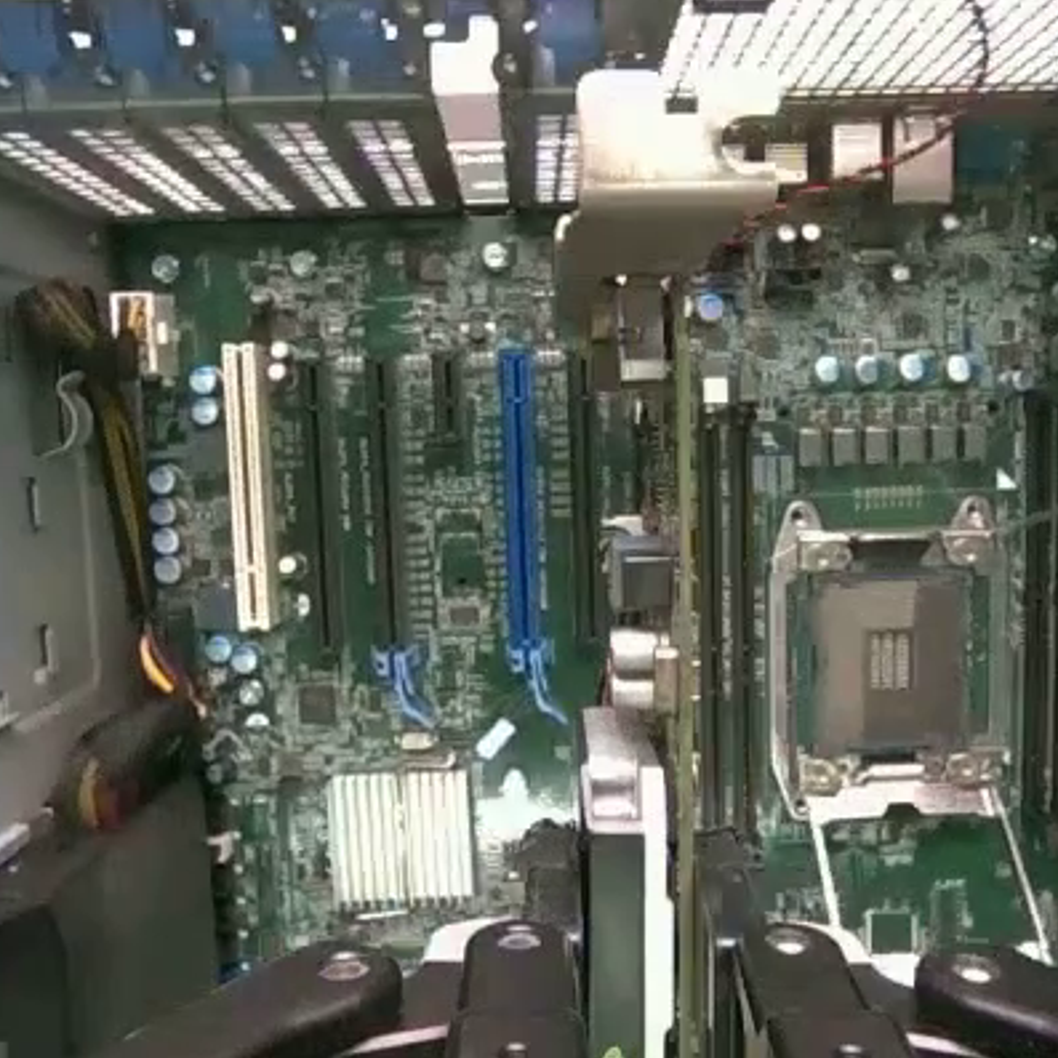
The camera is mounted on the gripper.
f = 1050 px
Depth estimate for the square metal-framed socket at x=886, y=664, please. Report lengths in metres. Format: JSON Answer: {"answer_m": 0.339}
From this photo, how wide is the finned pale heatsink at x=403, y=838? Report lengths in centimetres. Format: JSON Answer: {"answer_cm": 4.5}
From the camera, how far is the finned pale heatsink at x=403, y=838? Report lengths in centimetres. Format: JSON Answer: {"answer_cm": 33.7}
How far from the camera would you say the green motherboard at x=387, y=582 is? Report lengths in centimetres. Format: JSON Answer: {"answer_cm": 33.2}
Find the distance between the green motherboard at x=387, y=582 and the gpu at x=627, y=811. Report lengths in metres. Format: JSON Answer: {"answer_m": 0.204}
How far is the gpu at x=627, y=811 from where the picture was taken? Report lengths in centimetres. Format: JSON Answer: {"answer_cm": 14.0}
